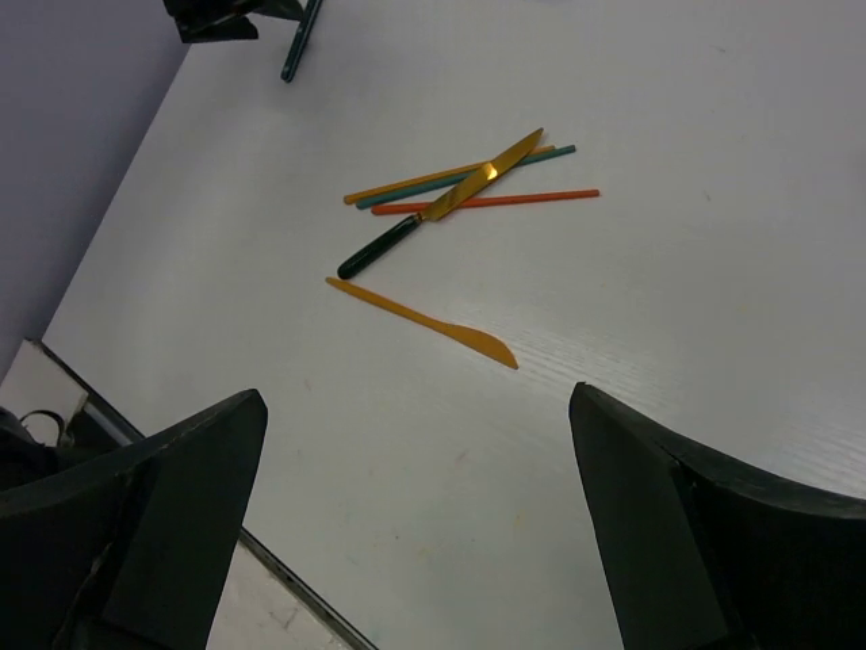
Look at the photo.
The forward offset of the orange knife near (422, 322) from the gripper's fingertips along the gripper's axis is 7.0 inches.
